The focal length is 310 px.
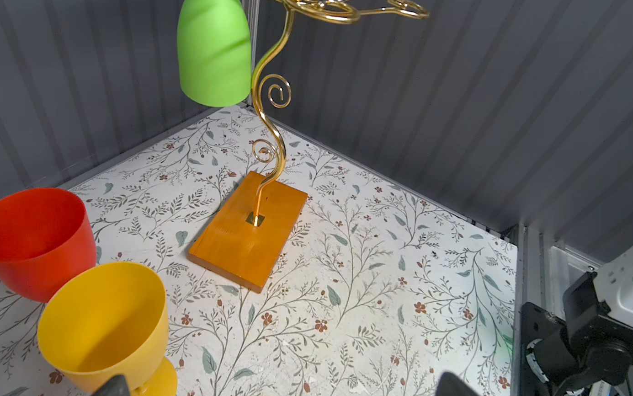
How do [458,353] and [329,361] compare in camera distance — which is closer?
[329,361]

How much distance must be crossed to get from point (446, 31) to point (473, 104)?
135 mm

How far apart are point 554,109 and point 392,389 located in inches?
20.34

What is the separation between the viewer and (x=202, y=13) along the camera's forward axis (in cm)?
30.2

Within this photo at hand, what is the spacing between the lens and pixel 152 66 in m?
0.58

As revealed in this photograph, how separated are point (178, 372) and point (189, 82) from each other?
0.31 m

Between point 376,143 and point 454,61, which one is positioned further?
point 376,143

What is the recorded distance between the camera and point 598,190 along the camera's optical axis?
2.021 ft

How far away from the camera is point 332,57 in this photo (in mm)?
712

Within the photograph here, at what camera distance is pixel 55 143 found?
0.47 metres

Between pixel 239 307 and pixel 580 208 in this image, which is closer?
pixel 239 307

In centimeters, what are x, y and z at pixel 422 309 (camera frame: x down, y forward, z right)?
(16.0, 48.4, 15.8)

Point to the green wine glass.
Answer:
[215, 50]

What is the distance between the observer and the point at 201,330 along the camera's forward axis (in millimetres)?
373

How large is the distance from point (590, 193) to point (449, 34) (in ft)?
1.23

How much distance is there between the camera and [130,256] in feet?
1.37

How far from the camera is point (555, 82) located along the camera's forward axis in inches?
22.35

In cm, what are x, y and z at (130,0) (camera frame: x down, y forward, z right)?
(-30.2, 48.8, -30.8)
